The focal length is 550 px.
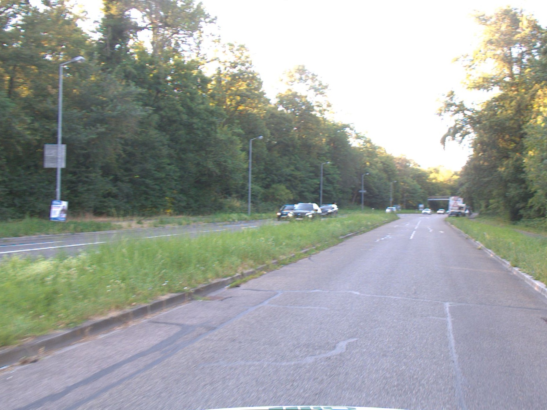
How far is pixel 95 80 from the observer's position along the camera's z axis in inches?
1145

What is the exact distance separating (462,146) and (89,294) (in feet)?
188

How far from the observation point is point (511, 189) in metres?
48.5

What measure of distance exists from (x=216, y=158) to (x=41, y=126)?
21.4 meters

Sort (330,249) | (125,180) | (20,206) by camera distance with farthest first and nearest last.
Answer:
(125,180) > (20,206) > (330,249)

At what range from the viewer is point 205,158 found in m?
49.1

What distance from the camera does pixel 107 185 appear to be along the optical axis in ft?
117

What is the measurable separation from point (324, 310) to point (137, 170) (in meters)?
31.9

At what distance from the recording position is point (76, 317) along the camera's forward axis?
6.46 meters

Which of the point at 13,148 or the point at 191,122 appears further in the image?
the point at 191,122

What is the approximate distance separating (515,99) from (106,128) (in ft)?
123

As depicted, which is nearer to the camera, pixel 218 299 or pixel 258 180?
pixel 218 299

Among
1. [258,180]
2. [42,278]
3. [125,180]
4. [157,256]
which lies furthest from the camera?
[258,180]

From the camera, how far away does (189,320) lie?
24.4 ft

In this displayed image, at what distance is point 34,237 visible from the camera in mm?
21925

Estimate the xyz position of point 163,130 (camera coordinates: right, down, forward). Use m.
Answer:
(-8.90, -5.70, 44.65)

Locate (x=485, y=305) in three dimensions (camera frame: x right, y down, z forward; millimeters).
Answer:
(3513, 1593, 9100)

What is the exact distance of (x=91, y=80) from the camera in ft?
95.9

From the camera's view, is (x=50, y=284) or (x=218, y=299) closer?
(x=50, y=284)

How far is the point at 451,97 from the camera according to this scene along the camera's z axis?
181 feet

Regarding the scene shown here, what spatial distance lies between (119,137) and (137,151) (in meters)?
1.83

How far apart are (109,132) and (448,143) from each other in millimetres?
39108

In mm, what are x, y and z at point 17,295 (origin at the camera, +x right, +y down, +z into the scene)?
(-3008, 1020, 6558)
